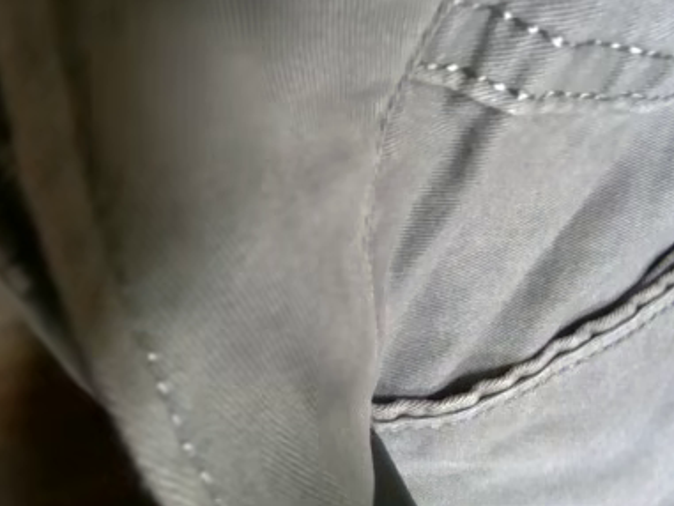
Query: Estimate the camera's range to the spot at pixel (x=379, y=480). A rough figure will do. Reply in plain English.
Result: The camera is 7 centimeters from the spot at pixel (x=379, y=480).
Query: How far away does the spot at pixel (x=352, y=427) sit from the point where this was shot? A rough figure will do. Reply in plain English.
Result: Its depth is about 8 centimeters.
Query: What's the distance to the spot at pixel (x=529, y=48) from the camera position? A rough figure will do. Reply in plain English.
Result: It's 11 centimeters away.
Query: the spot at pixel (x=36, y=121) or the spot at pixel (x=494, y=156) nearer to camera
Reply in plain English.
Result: It's the spot at pixel (x=36, y=121).
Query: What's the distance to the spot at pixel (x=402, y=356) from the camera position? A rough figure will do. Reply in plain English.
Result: It's about 11 centimeters away.
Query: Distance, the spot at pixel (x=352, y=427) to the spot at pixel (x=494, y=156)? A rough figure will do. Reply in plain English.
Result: Around 6 centimeters.
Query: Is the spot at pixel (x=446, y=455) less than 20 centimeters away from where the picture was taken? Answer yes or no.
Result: yes
